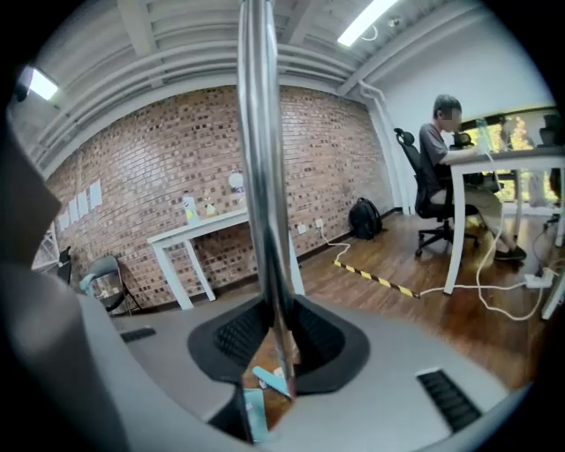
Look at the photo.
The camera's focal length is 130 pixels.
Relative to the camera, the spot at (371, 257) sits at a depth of 1.17m.
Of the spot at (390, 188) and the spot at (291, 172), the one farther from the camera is the spot at (390, 188).
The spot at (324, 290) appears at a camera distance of 0.95m.
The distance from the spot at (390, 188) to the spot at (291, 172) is 2.27m.
